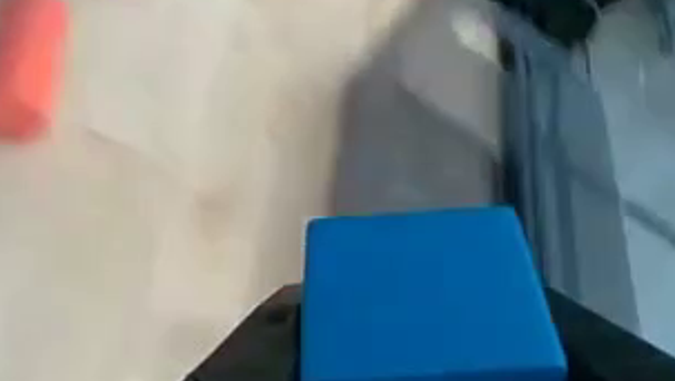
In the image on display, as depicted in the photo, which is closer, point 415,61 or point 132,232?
point 132,232

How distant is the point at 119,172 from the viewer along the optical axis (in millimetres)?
312

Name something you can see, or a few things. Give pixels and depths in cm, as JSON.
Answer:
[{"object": "blue cube", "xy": [426, 357], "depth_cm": 8.1}]

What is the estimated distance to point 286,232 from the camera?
353 mm

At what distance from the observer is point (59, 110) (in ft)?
1.010

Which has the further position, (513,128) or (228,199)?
(513,128)

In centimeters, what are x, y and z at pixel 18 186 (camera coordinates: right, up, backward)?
(-12.4, 0.2, -28.2)

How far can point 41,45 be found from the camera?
0.284m

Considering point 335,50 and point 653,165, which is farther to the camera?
point 653,165

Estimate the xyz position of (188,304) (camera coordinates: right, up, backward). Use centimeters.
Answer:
(-6.2, -4.7, -30.2)

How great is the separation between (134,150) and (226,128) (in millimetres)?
53

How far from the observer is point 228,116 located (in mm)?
365

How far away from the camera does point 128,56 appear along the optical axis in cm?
34.4

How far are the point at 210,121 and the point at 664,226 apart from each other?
8.036ft

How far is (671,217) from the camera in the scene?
8.385 ft

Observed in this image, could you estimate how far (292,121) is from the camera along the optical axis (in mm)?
391

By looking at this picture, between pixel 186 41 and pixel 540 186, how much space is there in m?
0.236

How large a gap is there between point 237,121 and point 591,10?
0.382 metres
